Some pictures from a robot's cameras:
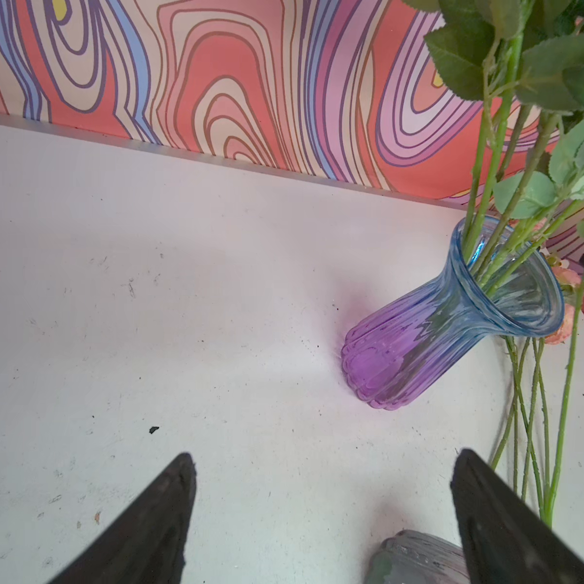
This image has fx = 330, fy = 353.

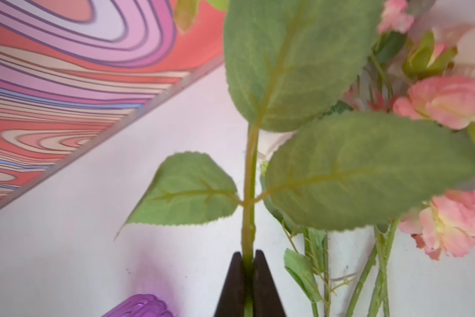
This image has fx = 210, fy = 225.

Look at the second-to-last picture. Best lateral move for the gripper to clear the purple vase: left.
